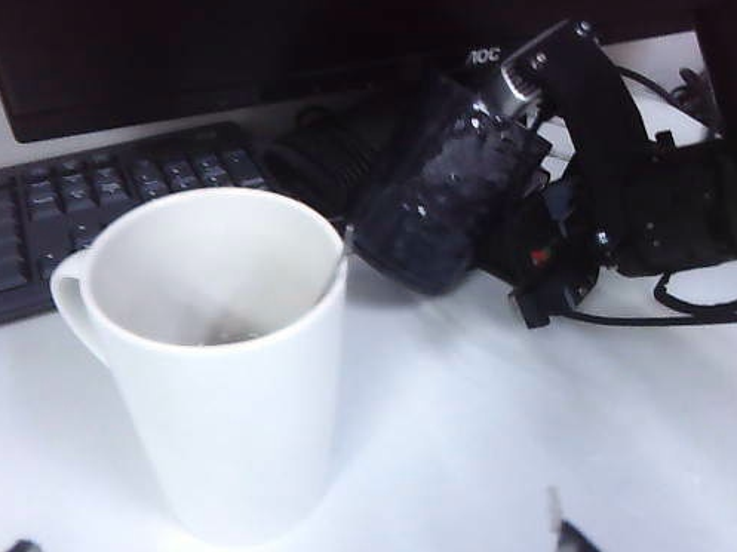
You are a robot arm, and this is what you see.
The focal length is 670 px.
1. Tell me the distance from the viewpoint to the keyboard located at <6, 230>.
384 millimeters
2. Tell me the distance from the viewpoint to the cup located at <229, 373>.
194 millimeters
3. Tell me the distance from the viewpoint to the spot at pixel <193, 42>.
350 millimeters
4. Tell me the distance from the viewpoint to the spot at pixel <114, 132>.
458 millimeters
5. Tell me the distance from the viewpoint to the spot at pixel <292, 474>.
248 millimeters
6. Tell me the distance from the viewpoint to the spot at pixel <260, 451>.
227 millimeters
